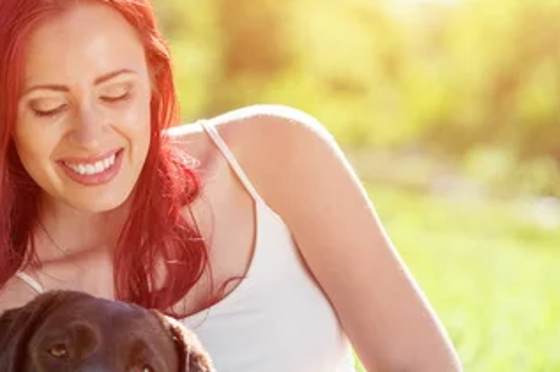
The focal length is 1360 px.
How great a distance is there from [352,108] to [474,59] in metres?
12.4

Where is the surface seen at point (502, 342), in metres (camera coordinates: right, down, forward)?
(1.90, 1.35, 11.76)

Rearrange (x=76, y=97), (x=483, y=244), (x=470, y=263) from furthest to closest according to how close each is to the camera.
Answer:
(x=483, y=244)
(x=470, y=263)
(x=76, y=97)

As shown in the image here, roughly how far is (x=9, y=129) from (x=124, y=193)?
381 mm

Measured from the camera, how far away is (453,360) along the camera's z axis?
13.5 ft

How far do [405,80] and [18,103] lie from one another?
2341 inches

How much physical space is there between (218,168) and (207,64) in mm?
42345

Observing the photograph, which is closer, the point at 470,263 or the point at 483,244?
the point at 470,263

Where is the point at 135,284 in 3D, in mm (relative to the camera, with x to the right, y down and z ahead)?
(-441, 301, 4124)

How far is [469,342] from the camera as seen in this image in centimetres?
1143

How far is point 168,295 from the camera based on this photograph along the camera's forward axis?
4.10 m

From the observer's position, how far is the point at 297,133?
4.26 meters

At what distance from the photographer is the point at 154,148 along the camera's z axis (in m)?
4.15

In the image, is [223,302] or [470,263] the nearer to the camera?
[223,302]

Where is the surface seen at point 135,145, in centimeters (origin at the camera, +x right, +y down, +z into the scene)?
(-42, -12, 392)

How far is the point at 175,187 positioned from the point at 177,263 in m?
0.24

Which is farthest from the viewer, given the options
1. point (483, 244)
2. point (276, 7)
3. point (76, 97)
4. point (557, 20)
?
point (276, 7)

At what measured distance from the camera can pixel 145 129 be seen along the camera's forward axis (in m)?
3.96

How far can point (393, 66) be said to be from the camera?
5972 cm

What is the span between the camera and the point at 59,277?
161 inches

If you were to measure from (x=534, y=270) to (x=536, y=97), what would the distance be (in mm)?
23351

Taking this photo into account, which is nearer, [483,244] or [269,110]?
[269,110]

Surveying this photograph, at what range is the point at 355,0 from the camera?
4704 cm
